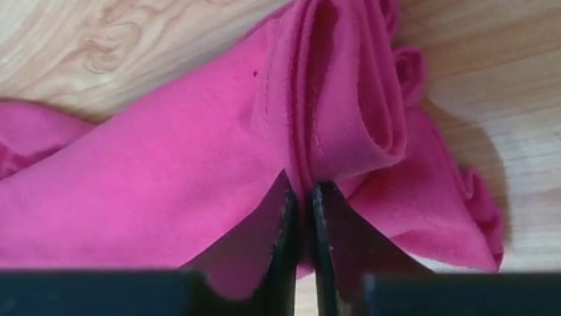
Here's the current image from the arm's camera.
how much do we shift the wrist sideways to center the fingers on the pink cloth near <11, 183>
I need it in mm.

150 millimetres to the left

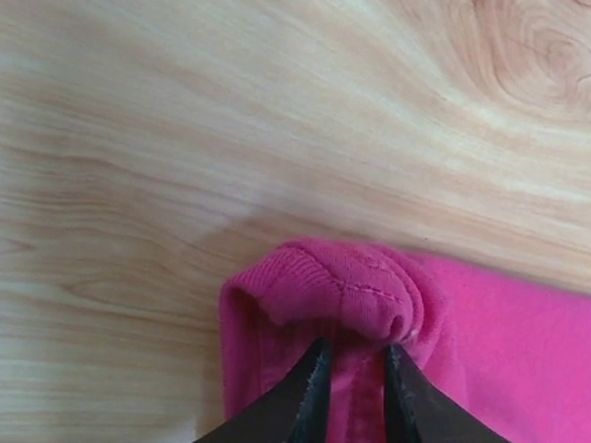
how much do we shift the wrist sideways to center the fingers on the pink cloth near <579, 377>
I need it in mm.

92 millimetres to the right

